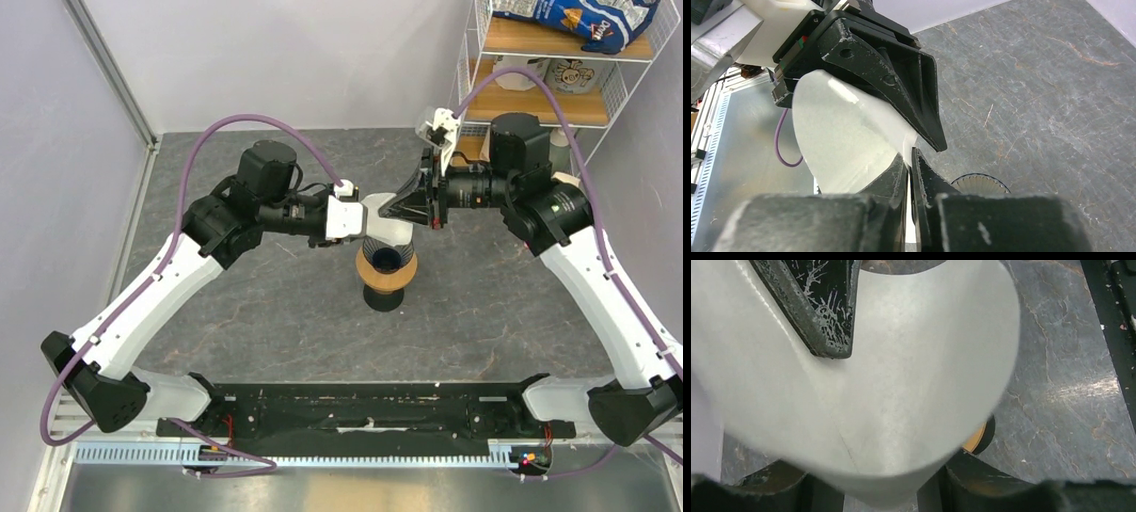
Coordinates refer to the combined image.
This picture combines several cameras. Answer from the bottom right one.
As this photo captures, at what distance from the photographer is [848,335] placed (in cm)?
10.3

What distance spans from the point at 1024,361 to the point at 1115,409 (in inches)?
4.69

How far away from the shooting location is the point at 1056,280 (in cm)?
46.1

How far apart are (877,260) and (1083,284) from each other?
13.50 inches

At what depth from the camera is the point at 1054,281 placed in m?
0.46

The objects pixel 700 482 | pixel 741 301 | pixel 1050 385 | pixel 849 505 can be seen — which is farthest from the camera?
pixel 849 505

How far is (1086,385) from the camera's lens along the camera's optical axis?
0.42 m

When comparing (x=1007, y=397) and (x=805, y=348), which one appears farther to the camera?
(x=1007, y=397)

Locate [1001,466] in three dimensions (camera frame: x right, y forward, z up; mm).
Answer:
(115, 433, -107)

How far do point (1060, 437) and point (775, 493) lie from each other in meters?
0.42

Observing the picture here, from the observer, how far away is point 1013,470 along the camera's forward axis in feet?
1.40

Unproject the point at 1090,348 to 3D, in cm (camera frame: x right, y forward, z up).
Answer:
(22.5, 42.6, 4.8)

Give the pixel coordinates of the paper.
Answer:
(898, 371)

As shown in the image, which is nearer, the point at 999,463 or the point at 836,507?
the point at 836,507

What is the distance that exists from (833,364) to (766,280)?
3.2 cm

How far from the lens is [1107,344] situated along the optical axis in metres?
0.42

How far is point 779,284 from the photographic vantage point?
0.278 ft

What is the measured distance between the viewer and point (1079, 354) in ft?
1.41
